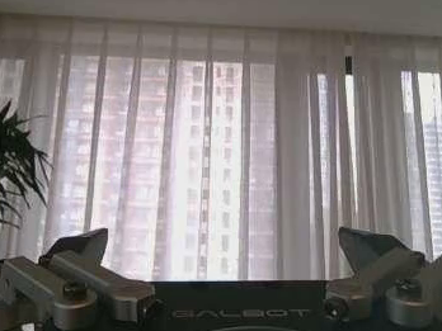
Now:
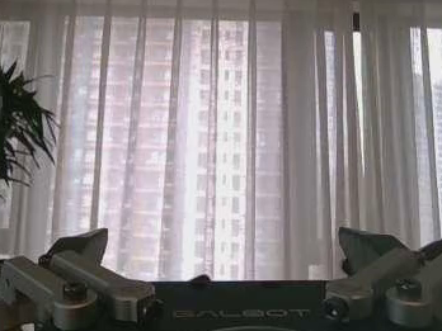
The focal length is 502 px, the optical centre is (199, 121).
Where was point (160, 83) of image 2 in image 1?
[152, 118]
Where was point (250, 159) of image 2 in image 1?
[243, 198]
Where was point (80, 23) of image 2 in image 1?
[75, 62]
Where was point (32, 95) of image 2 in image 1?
[25, 135]
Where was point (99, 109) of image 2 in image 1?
[92, 146]
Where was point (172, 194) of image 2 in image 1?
[162, 231]
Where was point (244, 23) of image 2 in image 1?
[238, 64]
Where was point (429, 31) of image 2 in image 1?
[420, 74]
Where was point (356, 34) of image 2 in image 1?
[348, 77]
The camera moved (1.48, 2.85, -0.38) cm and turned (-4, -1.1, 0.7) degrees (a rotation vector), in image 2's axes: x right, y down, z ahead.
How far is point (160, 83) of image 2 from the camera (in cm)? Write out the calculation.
In image 1: (152, 118)
Lens distortion: small
Without the rotation = (152, 118) rotated by (4, 1.1, -0.7) degrees = (161, 83)
Shift in x = 161 − 160 = 1 px, too small to triangulate
Depth by eye ≈ 252.0 cm
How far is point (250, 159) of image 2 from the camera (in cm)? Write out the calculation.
In image 1: (243, 198)
Lens distortion: small
Without the rotation = (243, 198) rotated by (4, 1.1, -0.7) degrees = (253, 162)
Shift in x = 253 − 250 = 3 px, too small to triangulate
Depth by eye ≈ 245.2 cm
